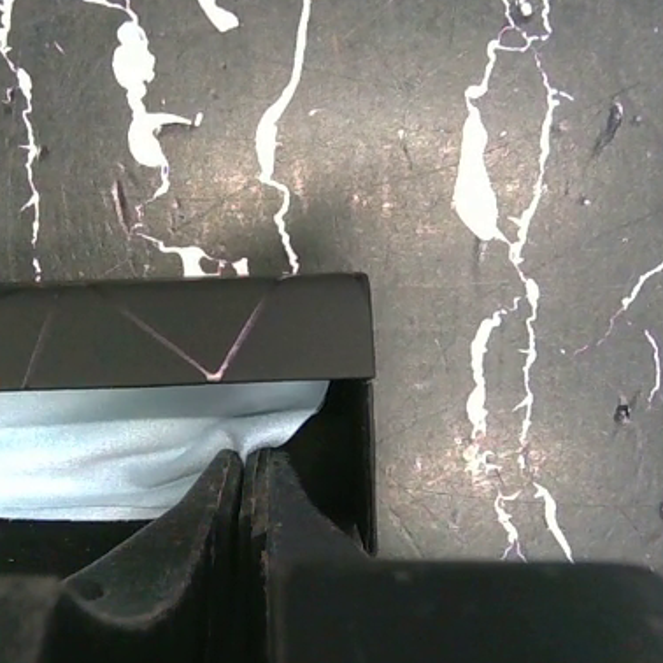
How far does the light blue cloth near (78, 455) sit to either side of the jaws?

Left by 36 millimetres

